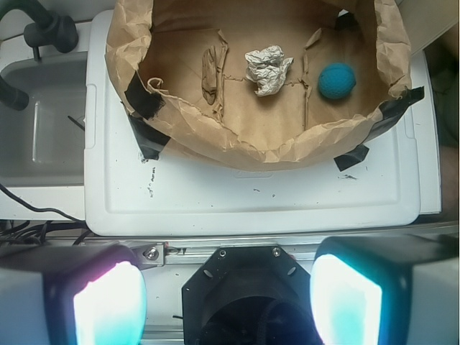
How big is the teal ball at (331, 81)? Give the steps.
True size ≈ 3.9 cm
Opposite edges: (318, 81), (355, 81)
Apparent size = 355 - 318 = 37 px
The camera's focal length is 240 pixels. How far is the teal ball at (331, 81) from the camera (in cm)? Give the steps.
Distance from the camera = focal length · true size / apparent size = 240 · 3.9 / 37 = 25.3 cm
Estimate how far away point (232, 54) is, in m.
0.288
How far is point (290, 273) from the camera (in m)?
0.250
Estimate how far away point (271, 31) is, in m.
0.287
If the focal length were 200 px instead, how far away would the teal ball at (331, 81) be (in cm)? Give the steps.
Distance from the camera = focal length · true size / apparent size = 200 · 3.9 / 37 = 21.1 cm
